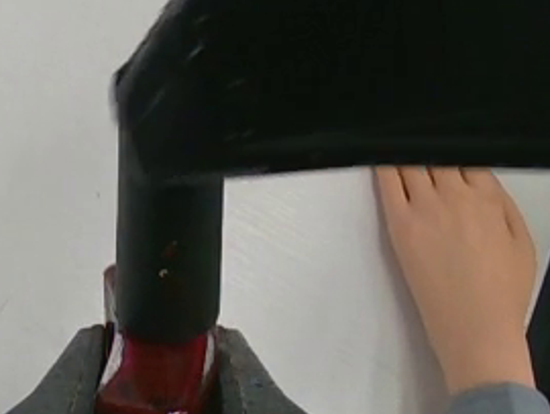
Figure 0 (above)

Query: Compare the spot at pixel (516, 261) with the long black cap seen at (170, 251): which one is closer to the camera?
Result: the long black cap seen at (170, 251)
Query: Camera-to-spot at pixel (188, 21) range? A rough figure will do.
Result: about 0.08 m
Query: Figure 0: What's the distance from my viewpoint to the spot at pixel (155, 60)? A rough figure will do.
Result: about 0.08 m
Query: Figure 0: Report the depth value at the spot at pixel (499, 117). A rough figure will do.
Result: about 0.08 m
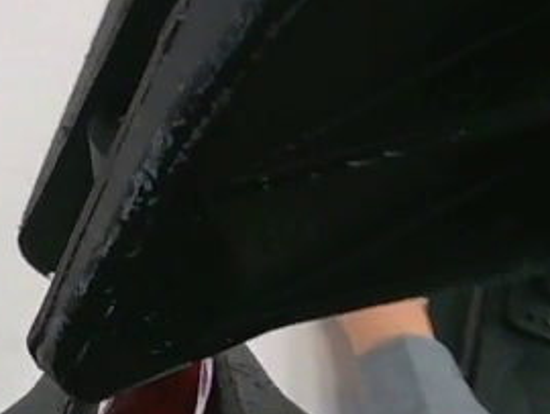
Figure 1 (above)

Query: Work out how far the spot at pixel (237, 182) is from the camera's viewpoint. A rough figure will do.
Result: about 0.08 m
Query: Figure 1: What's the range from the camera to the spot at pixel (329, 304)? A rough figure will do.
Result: about 0.10 m
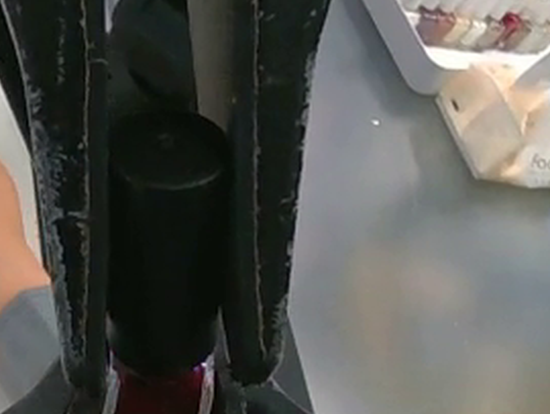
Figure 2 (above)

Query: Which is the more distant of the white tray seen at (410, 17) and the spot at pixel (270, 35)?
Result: the white tray seen at (410, 17)
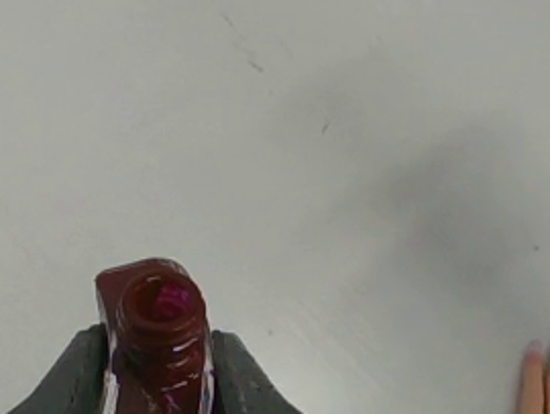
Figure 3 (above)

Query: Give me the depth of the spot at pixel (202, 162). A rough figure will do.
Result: about 0.55 m
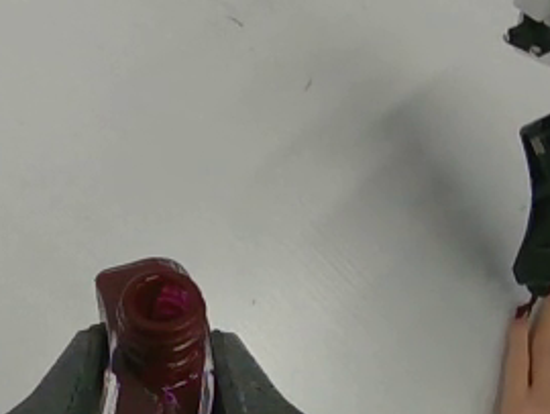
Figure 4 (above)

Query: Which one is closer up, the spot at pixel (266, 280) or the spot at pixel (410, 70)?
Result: the spot at pixel (266, 280)
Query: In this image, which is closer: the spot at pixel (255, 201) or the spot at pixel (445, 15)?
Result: the spot at pixel (255, 201)
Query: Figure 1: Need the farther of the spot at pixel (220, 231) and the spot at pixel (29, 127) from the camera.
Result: the spot at pixel (29, 127)
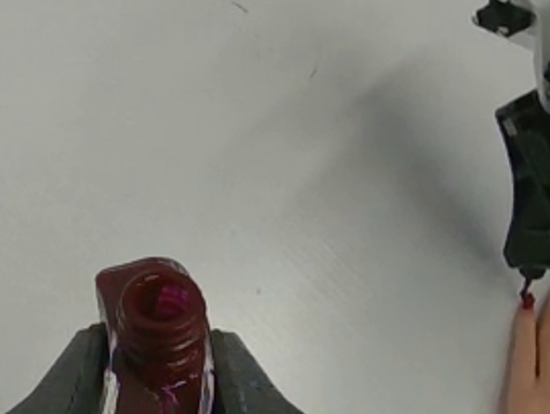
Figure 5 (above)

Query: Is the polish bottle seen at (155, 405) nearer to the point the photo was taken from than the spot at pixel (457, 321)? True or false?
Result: true
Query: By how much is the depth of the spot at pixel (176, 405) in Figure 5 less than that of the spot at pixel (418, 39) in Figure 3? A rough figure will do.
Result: 0.53 m
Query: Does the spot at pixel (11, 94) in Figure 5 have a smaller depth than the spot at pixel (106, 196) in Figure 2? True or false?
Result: false
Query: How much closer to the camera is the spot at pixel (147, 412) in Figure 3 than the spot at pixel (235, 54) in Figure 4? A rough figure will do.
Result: 0.44 m
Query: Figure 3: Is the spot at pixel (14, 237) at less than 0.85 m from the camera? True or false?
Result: true
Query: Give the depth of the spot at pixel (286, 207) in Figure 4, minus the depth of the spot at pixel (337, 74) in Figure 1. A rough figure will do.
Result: 0.46 m
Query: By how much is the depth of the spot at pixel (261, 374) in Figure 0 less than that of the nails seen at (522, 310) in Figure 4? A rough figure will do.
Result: 0.44 m
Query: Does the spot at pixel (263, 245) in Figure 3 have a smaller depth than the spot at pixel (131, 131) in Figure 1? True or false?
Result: false
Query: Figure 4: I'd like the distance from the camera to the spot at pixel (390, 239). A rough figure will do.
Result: about 0.55 m
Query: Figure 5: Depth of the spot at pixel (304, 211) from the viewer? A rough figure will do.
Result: about 0.53 m
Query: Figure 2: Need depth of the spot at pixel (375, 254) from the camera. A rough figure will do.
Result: about 0.63 m
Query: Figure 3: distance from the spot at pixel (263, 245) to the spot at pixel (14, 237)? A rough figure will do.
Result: about 0.16 m
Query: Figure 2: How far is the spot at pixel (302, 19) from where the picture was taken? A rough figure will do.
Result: about 0.09 m
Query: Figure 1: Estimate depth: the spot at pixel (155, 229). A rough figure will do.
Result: about 0.08 m
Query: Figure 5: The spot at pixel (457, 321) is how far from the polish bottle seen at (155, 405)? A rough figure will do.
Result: about 0.44 m
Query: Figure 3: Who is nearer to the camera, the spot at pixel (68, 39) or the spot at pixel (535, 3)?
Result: the spot at pixel (68, 39)
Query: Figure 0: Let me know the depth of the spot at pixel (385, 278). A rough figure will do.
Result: about 0.48 m
